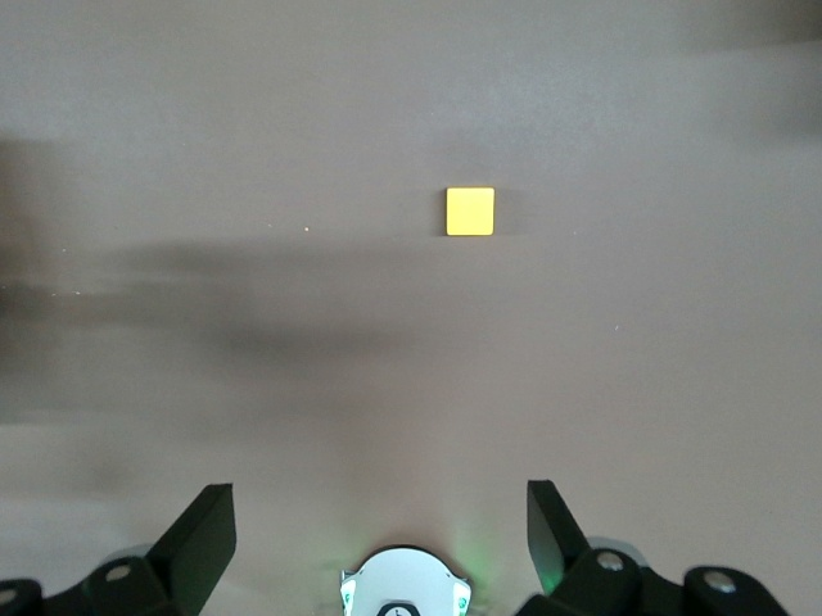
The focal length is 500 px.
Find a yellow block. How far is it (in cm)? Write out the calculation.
Location: (469, 205)
Edges: (470, 188), (470, 235)
Apparent span = 235 - 188 = 47 px
Real span ≈ 5.0 cm
Depth = focal length · real span / apparent span = 500 · 5.0 / 47 = 53.2 cm
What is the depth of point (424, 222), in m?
0.580
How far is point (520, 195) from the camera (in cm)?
56.5
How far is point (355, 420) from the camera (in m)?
0.658
